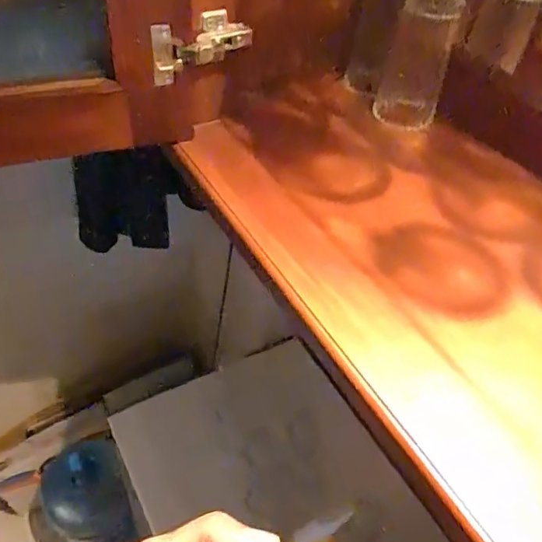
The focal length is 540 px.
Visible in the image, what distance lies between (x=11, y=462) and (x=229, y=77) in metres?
1.242

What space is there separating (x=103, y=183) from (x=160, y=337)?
1.685ft

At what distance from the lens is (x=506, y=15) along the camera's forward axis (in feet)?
2.183

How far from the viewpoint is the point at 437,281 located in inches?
19.33

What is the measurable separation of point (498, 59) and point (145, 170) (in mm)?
535

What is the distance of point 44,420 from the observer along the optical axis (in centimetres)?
133.7

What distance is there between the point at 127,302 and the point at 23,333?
25.0 cm

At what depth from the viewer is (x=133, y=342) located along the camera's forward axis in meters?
1.292

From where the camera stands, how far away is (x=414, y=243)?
51.9 cm

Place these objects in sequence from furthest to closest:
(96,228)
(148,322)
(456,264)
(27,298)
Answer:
(148,322) → (27,298) → (96,228) → (456,264)

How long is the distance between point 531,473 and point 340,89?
490 millimetres

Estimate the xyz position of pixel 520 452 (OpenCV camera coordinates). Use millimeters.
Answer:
(195, 143, 439)

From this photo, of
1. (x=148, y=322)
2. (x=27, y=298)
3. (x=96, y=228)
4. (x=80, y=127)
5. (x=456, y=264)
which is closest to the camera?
(x=456, y=264)

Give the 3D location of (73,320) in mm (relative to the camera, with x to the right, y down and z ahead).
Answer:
(-457, 115, 1198)

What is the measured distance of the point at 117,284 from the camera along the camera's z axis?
3.786 feet

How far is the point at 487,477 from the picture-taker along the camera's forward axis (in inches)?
17.46

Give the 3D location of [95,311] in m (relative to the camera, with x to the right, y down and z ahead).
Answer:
(-0.404, 0.093, 1.196)

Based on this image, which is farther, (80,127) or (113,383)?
(113,383)

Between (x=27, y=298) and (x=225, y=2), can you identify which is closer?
(x=225, y=2)

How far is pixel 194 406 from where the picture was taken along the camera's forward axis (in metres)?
1.130

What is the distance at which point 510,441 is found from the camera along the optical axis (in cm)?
44.5

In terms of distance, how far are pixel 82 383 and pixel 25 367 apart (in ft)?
0.482

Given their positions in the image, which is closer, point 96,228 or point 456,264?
point 456,264
